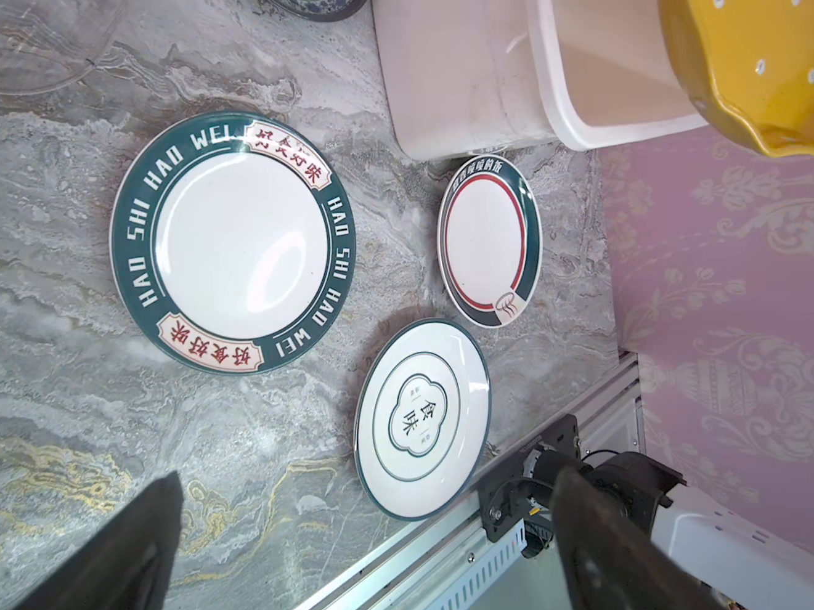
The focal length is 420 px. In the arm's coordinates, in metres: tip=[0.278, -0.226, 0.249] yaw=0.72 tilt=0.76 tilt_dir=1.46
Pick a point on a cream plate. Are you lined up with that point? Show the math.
Cream plate: pixel (423, 416)
Where the gripper would land if it went straight down: (168, 349)
Offset right in the image ≈ 0.238 m
Offset up in the image ≈ -0.090 m
Image right, in the arm's axes = (cos(yaw), sin(yaw)) = (cos(0.72), sin(0.72)) = (0.752, 0.659)
Image up, in the arm's axes = (-sin(yaw), cos(yaw)) = (-0.659, 0.752)
Move = offset right × image right + offset up × image up = 0.238 × (0.752, 0.659) + (-0.090) × (-0.659, 0.752) = (0.238, 0.089) m
Target = tip + move = (0.278, -0.226) + (0.238, 0.089) = (0.516, -0.137) m
Length of the move = √(0.238² + 0.089²) = 0.254 m
Lined up (within 0.02 m)? 0.254 ≥ 0.02, so no
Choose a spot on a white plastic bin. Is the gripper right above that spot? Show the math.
White plastic bin: pixel (517, 15)
Where the gripper would land if it went straight down: (168, 349)
Offset right in the image ≈ 0.173 m
Offset up in the image ≈ 0.197 m
Image right, in the arm's axes = (cos(yaw), sin(yaw)) = (cos(0.72), sin(0.72)) = (0.752, 0.659)
Image up, in the arm's axes = (-sin(yaw), cos(yaw)) = (-0.659, 0.752)
Move = offset right × image right + offset up × image up = 0.173 × (0.752, 0.659) + 0.197 × (-0.659, 0.752) = (0.000, 0.262) m
Target = tip + move = (0.278, -0.226) + (0.000, 0.262) = (0.278, 0.036) m
Length of the move = √(0.000² + 0.262²) = 0.262 m
Lined up (within 0.02 m)? 0.262 ≥ 0.02, so no
